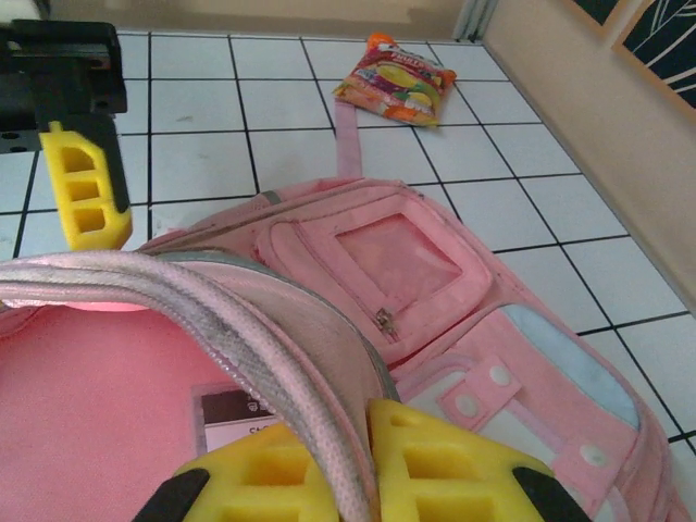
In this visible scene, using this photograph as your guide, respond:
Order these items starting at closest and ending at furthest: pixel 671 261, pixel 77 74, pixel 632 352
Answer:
pixel 77 74 < pixel 632 352 < pixel 671 261

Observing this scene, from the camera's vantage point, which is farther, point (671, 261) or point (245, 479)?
point (671, 261)

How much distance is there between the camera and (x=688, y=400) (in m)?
0.367

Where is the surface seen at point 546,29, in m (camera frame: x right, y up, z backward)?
(0.284, 0.337, -0.609)

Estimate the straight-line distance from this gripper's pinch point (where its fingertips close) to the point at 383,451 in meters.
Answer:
0.026

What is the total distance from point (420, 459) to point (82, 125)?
17.7cm

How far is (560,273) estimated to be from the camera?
0.428 m

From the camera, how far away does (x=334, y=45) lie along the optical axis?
616 millimetres

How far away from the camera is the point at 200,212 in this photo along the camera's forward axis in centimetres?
39.8

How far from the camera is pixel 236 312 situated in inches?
2.65

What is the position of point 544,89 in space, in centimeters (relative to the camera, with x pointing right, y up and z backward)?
(28.6, 25.6, -62.0)

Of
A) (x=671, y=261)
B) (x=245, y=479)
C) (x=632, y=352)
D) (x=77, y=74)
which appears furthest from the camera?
(x=671, y=261)

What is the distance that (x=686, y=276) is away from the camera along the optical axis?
1.492 ft

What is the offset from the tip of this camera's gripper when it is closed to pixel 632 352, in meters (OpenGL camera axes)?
(0.256, -0.045, -0.293)

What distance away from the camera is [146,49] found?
1.750ft

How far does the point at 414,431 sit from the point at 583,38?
0.650m

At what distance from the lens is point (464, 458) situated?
68 millimetres

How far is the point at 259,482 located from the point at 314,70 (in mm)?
582

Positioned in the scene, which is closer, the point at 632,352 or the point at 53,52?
the point at 53,52

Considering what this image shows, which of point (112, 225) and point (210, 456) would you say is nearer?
point (210, 456)

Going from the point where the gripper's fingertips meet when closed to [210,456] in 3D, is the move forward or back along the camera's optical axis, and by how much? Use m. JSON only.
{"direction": "back", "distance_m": 0.025}

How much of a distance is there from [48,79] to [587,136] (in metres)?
0.592

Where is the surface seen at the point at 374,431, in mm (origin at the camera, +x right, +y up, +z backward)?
(5, -29, -74)

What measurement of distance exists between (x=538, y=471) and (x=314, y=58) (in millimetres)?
615

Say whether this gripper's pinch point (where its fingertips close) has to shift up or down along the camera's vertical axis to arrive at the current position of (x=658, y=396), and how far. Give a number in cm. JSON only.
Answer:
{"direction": "down", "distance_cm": 7.8}

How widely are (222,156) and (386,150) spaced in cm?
18.3

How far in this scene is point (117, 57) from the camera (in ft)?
0.608
